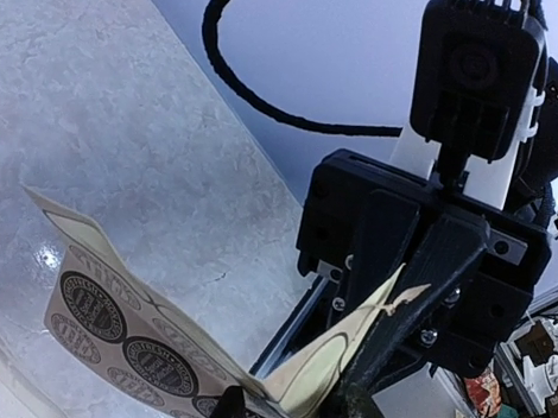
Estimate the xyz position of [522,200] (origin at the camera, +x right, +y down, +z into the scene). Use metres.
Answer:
(0.130, -0.004, 0.199)

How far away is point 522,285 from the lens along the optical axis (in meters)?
0.142

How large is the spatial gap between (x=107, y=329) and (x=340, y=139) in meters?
0.616

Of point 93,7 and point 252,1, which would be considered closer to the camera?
point 93,7

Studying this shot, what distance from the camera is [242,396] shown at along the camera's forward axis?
8.9 centimetres

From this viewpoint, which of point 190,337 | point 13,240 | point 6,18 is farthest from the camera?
point 6,18

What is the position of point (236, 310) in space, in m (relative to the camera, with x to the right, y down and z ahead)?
(-0.048, 0.116, 0.469)

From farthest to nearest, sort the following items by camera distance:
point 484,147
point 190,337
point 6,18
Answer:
point 6,18 → point 484,147 → point 190,337

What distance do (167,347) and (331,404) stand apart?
4.3cm

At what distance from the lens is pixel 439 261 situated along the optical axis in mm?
120

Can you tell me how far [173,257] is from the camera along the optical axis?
0.442 m

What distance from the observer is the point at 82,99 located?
0.449 m

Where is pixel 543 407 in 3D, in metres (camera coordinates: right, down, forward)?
(0.830, 0.641, 1.046)

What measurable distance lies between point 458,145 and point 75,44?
1.695 feet

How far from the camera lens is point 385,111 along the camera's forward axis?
65.5 cm

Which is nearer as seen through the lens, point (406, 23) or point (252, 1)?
point (406, 23)

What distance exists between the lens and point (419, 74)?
0.387 ft

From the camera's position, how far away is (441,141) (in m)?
0.129

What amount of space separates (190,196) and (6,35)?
30.7 centimetres

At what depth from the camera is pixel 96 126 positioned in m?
0.446

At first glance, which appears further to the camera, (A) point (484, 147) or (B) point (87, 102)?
(B) point (87, 102)

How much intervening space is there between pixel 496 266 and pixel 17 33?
0.533 meters

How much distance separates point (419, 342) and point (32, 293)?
30.4cm
